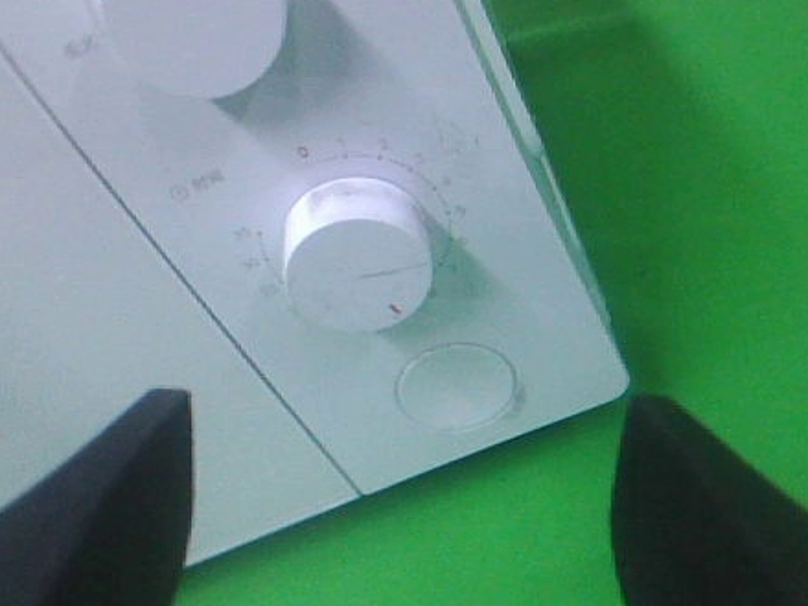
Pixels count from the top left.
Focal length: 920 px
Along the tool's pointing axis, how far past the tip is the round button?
126 mm
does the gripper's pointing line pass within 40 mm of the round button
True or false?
false
